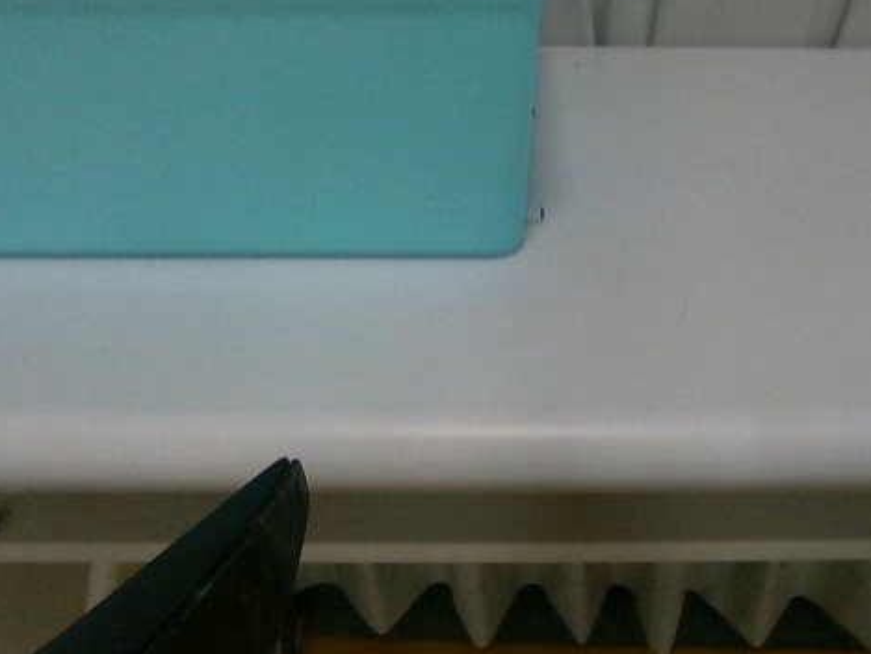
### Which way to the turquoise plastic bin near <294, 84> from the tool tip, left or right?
Left

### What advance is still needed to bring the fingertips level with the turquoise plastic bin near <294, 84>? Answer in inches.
~7.6 inches

